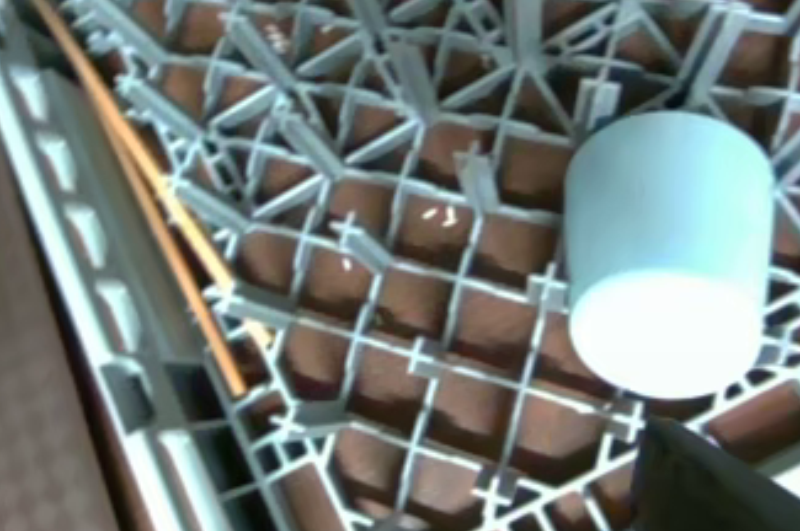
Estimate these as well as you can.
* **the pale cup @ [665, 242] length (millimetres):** 103
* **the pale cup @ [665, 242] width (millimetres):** 64
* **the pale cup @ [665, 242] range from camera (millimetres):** 253
